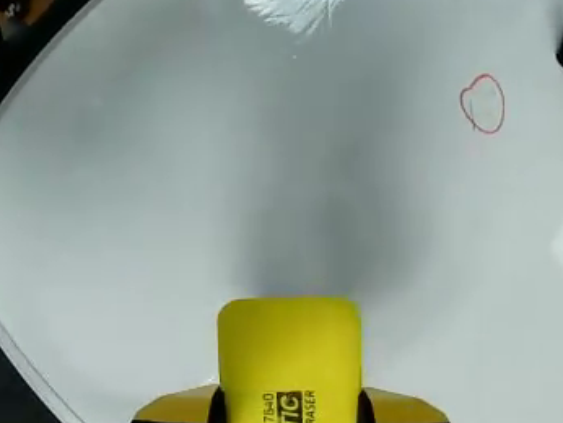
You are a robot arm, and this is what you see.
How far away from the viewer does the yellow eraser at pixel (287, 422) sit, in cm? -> 9.0cm
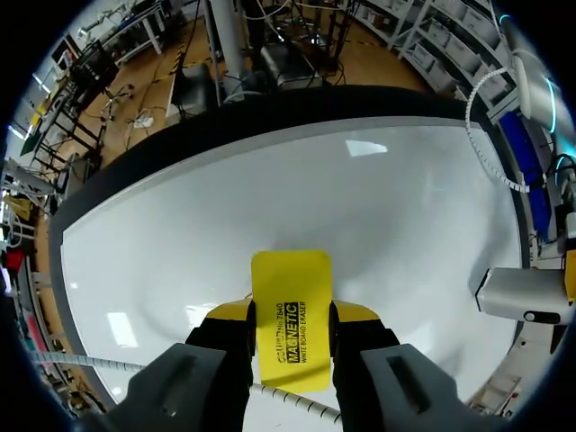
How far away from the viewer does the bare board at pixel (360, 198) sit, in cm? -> 16.7cm
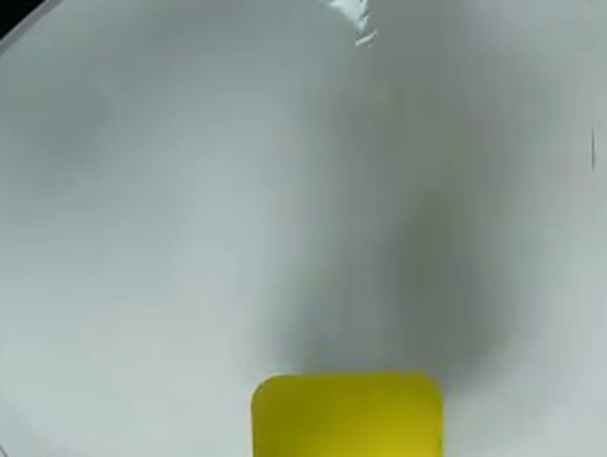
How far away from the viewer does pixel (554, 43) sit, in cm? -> 22.0cm
